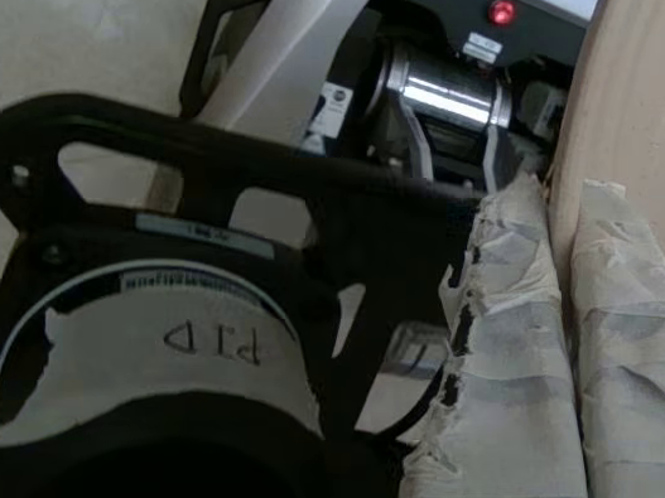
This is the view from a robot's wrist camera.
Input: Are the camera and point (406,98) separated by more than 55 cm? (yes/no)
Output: Yes
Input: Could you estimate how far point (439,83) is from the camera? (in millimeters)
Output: 967
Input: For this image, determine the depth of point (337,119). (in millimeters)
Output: 968
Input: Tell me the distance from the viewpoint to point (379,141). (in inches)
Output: 38.4
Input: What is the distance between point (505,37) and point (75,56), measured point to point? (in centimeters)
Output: 54.9
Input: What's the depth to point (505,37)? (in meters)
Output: 0.917
